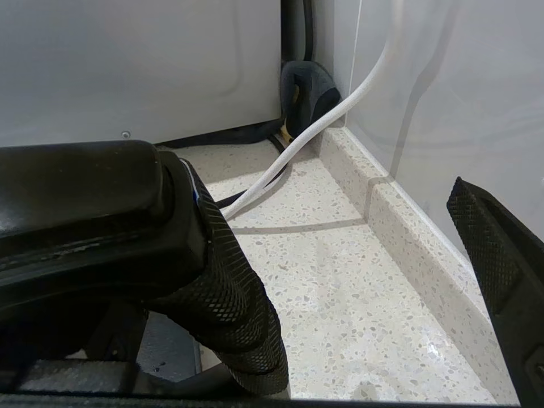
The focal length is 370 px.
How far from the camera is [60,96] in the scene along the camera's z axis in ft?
0.97

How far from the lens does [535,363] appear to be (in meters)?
0.07

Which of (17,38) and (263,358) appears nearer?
(263,358)

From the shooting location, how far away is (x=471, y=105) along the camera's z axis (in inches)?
7.76

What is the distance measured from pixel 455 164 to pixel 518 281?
0.512 ft

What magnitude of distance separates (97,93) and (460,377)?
33.5 centimetres

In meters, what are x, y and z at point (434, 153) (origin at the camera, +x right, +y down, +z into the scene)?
(0.107, -0.033, 0.235)

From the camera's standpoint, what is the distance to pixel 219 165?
367mm

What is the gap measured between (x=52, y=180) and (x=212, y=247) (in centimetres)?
3.2

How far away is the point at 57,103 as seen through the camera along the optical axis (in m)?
0.30

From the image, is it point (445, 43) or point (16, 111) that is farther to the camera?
point (16, 111)

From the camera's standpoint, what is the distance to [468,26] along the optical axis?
187 mm

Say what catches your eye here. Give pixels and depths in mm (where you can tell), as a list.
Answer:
- wall (518, 102): 170 mm
- white cable (314, 130)

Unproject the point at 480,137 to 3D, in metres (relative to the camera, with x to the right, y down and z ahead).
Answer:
(0.115, -0.037, 0.197)

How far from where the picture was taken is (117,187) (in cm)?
6.7

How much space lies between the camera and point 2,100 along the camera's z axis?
0.28m

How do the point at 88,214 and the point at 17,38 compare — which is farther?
the point at 17,38

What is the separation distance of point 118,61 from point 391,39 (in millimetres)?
207
